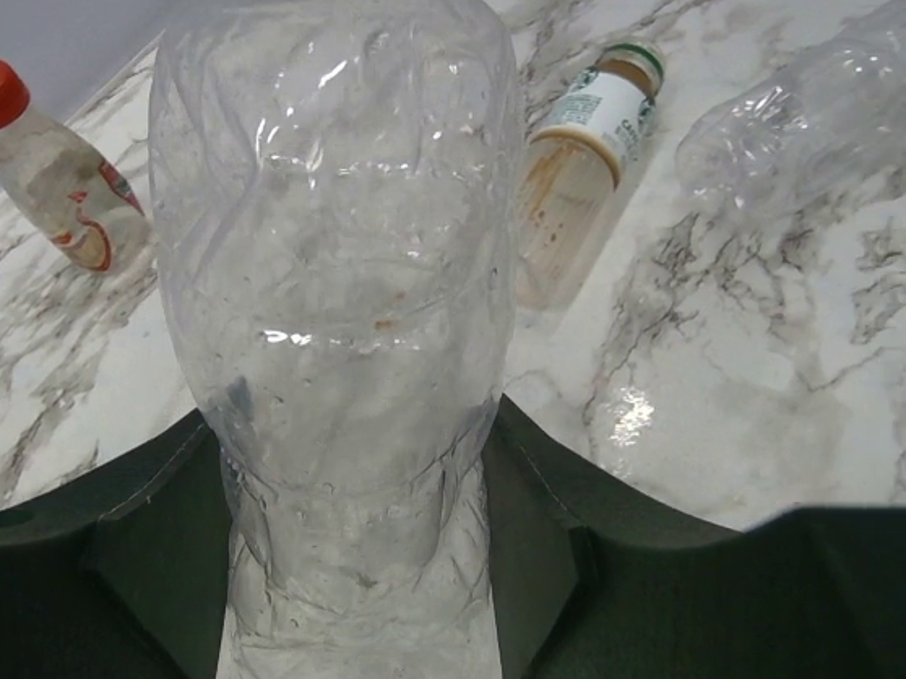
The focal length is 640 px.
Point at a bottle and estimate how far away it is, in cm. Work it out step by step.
Location: (56, 176)
Endpoints: (10, 197), (75, 133)
Apparent size = √((75 − 10)² + (197 − 133)²) = 91 px
Actual size ≈ 5.5 cm
Depth = focal length × actual size ÷ apparent size = 640 × 5.5 ÷ 91 = 38.7 cm
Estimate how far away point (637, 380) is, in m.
0.31
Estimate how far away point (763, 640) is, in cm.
4.2
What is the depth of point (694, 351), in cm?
30.6
